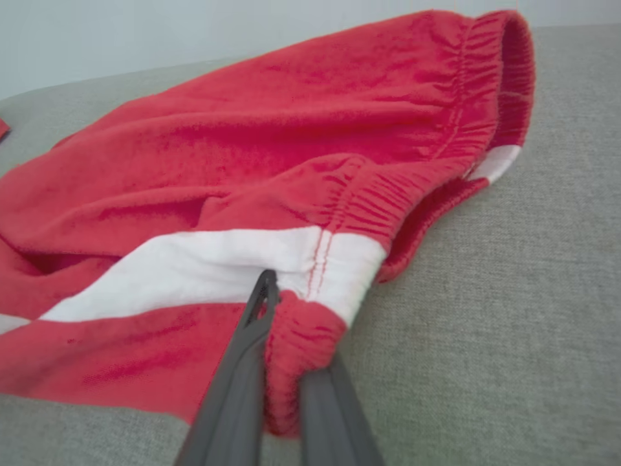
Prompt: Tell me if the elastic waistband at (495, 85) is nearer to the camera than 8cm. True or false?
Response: false

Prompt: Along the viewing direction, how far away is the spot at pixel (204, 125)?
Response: 12.6cm

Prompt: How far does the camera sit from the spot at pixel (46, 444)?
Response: 11.7cm

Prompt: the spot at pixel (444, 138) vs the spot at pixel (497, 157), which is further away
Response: the spot at pixel (497, 157)

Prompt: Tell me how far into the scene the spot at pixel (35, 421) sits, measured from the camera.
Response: 12.3cm

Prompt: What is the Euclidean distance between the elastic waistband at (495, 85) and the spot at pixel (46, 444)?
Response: 22.4cm

